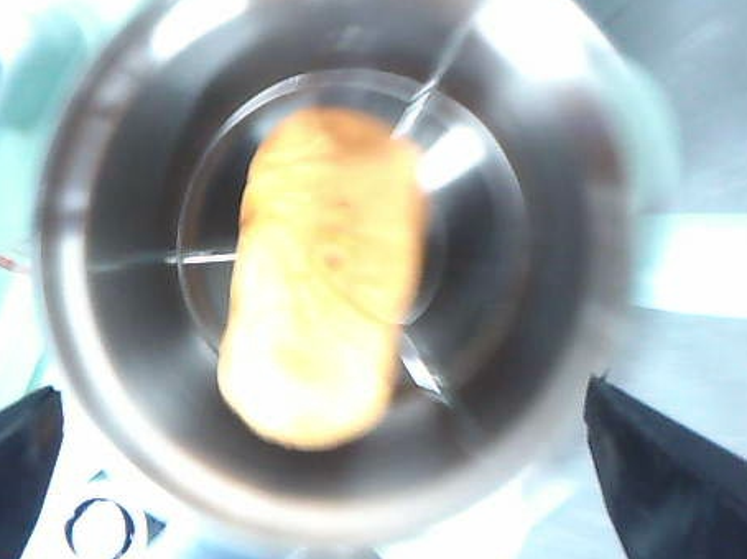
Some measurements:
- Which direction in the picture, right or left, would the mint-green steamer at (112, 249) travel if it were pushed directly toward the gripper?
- right
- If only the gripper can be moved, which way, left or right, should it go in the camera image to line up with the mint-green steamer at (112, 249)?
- left
